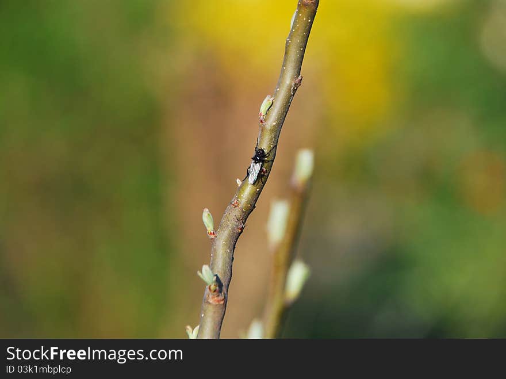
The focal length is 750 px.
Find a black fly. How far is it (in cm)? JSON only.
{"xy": [256, 164], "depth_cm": 17.7}
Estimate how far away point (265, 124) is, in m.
0.170
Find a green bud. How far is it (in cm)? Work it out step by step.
Position in the image: (277, 221)
Opposite edges: (271, 247), (282, 200)
Size in pixels = sqrt((282 - 271)^2 + (247 - 200)^2) = 48 px
True size ≈ 1.3 cm
Distance = focal length * true size / size in pixels = 750 * 1.3 / 48 = 20.3 cm
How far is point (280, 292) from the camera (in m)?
0.201
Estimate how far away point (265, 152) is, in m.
0.175
